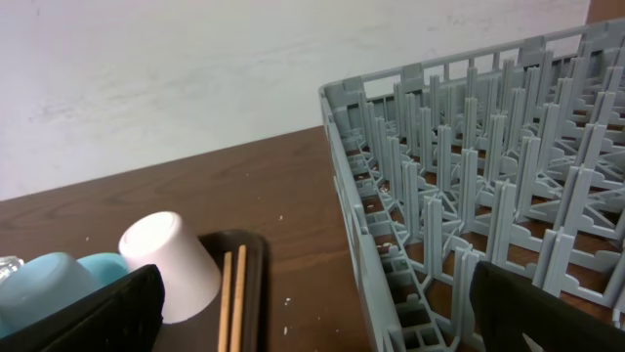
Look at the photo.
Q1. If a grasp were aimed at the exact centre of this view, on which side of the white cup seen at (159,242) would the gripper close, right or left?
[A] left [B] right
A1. B

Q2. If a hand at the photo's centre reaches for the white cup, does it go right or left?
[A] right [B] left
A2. B

